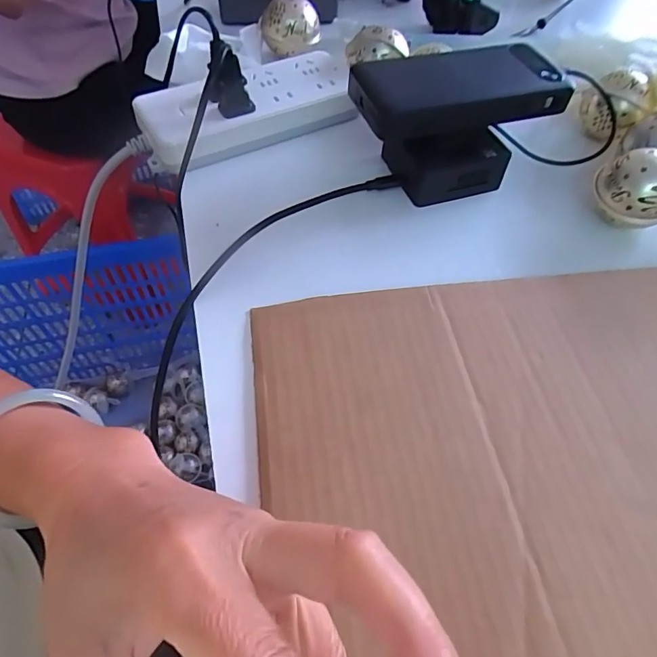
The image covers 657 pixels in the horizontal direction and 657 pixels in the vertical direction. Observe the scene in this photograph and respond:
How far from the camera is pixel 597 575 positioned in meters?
0.207

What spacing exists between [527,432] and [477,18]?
44.9 centimetres

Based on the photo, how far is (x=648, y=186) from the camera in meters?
0.319

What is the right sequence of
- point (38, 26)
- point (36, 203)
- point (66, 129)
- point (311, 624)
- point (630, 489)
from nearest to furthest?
point (311, 624) → point (630, 489) → point (38, 26) → point (66, 129) → point (36, 203)

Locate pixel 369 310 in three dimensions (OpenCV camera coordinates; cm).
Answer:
(2.5, -1.1, 29.0)

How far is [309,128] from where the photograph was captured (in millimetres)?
403

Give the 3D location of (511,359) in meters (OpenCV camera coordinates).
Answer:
(0.107, 0.018, 0.275)

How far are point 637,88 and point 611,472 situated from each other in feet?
1.037

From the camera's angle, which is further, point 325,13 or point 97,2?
point 97,2

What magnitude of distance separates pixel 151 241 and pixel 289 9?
1.583ft

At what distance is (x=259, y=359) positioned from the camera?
27.3 centimetres

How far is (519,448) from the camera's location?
0.242 meters

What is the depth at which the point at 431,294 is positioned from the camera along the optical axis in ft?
0.976

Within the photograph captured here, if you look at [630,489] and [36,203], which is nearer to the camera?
[630,489]

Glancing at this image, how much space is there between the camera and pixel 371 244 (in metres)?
0.369

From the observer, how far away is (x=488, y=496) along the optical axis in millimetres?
227

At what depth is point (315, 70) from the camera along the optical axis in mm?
416

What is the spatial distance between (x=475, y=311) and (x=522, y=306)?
3.2cm

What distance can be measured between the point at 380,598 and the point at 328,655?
50mm

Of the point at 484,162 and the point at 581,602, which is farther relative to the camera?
the point at 484,162

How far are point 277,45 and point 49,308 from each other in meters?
0.661

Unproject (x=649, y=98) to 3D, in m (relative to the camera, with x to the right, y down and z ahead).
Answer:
(0.255, -0.182, 0.372)

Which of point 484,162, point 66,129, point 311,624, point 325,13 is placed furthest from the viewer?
point 66,129
